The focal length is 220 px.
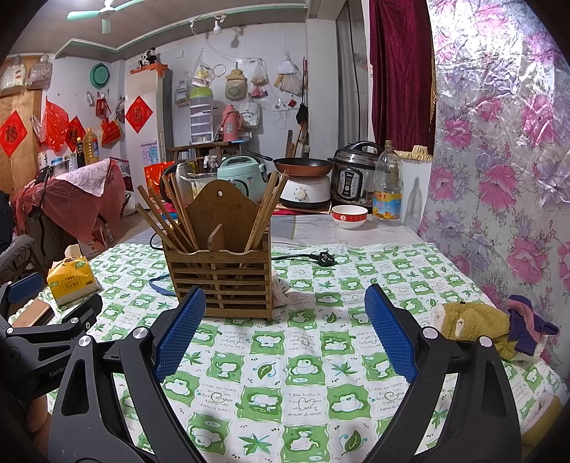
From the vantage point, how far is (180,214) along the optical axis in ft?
0.99

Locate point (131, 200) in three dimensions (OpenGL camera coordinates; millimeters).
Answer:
(-1952, 352, -2287)

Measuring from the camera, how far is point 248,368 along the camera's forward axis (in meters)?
0.22

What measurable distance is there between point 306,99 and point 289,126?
36.5 cm

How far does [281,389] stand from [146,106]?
8.840 ft

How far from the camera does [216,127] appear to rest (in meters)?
2.04

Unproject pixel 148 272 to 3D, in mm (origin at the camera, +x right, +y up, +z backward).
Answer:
(-308, -101, -417)

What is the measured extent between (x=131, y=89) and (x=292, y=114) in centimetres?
195.9

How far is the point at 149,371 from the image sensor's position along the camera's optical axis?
0.154 feet

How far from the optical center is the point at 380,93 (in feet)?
2.76

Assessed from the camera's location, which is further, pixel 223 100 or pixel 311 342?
pixel 223 100

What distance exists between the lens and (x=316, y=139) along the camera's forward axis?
2.13 m

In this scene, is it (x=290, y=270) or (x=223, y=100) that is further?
(x=223, y=100)

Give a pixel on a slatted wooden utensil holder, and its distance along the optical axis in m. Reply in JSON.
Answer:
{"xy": [218, 274], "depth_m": 0.280}

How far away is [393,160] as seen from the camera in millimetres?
675

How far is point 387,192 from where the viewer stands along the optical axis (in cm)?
67.7

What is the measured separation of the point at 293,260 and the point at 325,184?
1.614 feet

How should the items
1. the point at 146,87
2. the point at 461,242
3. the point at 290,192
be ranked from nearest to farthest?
the point at 461,242, the point at 290,192, the point at 146,87
